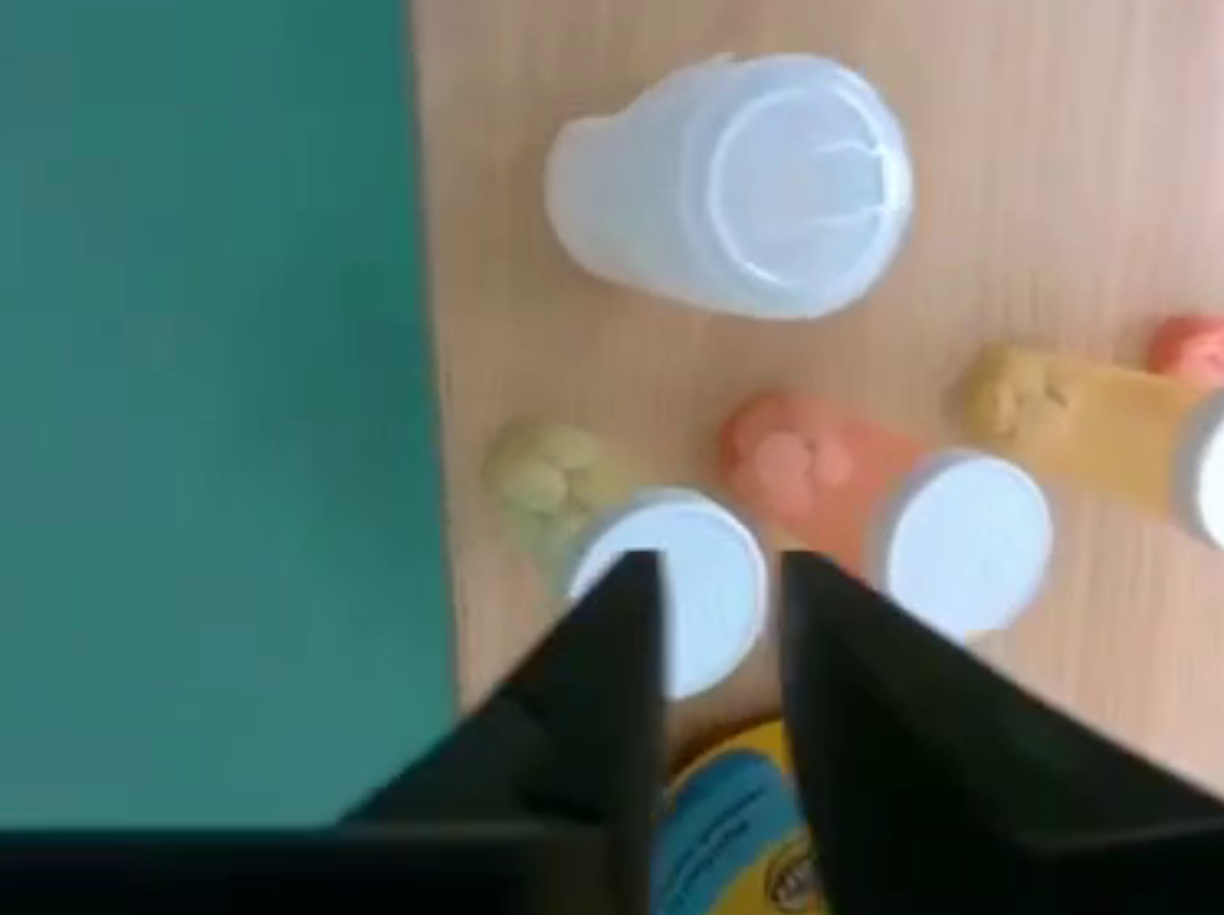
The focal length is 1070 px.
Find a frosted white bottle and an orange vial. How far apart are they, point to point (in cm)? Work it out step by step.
Frosted white bottle: at (730, 182), depth ~ 12.4 cm
Orange vial: at (904, 513), depth ~ 13.9 cm
Offset across the image ~ 4.6 cm
Depth offset = 13.9 - 12.4 = 1.5 cm
Total distance = sqrt(offset across the image**2 + depth offset**2) = sqrt(4.6**2 + 1.5**2) = 4.8 cm
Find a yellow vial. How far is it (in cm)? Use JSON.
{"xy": [1153, 434], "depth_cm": 16.6}
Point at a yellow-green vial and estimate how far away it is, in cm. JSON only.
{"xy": [713, 585], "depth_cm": 13.1}
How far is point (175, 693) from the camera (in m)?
0.181
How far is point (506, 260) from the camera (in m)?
0.178
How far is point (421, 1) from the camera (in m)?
0.166
